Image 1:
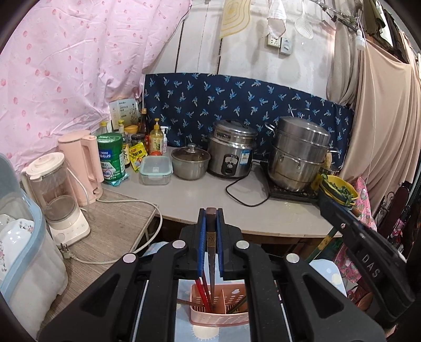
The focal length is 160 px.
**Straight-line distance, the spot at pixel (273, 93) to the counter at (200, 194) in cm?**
Somewhere around 72.0 cm.

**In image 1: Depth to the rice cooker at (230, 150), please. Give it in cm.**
Close to 74.2 cm.

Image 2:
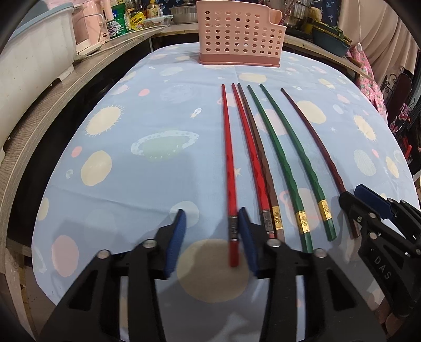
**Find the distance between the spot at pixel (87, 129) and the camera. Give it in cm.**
Its depth is about 19.0 cm.

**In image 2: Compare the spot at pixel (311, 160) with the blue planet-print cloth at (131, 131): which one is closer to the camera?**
The spot at pixel (311, 160) is nearer the lens.

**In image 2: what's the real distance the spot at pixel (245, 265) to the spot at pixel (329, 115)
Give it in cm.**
Best guess: 25.3 cm.

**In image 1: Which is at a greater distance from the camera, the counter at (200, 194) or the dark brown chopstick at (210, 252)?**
The counter is deeper.

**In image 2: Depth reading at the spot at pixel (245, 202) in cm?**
Close to 13.3 cm.

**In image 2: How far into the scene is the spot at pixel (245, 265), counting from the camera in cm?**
Estimated at 10.6 cm.

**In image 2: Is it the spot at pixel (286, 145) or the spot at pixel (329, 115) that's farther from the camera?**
The spot at pixel (329, 115) is the farther one.

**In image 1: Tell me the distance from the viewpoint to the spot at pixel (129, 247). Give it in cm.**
It's about 36.2 cm away.

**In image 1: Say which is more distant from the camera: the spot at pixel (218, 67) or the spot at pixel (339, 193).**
Looks like the spot at pixel (218, 67).

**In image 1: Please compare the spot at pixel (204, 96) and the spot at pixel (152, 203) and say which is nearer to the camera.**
The spot at pixel (152, 203) is closer.

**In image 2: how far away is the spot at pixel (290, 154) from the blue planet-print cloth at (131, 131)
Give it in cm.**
18.9 cm or so.

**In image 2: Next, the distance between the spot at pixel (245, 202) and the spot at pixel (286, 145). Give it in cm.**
Roughly 8.4 cm in a straight line.

